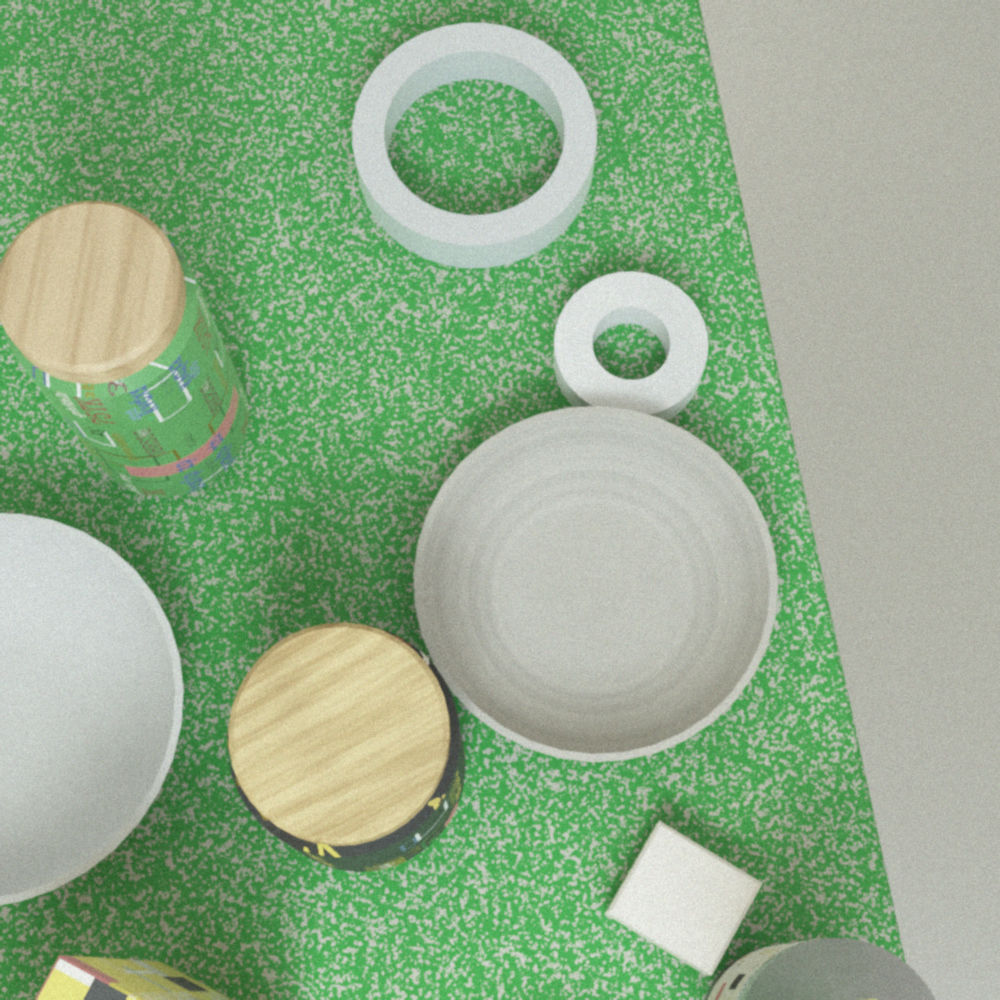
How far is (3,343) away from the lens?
74.2 centimetres

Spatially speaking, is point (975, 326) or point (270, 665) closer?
point (270, 665)

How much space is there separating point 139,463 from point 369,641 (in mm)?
135

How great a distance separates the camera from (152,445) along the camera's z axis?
0.65 m

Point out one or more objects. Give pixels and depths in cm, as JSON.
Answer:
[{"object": "bowl", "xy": [595, 584], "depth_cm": 70.9}, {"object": "jar", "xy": [124, 346], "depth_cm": 58.1}]

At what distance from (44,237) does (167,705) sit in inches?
7.29

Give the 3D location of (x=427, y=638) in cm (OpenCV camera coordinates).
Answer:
(-2.8, 5.3, 67.7)

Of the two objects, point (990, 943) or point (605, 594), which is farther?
point (990, 943)

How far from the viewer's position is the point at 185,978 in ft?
2.16

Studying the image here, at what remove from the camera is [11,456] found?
72.9 cm

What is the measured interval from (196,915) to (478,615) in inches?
6.25

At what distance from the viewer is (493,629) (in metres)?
0.70

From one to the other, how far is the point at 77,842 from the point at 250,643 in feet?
0.33

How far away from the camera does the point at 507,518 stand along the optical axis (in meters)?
0.71

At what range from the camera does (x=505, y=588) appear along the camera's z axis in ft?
2.33

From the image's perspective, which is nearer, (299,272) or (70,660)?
(70,660)

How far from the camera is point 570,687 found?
698mm

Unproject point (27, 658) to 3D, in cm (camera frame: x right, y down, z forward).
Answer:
(-18.8, 6.3, 70.2)
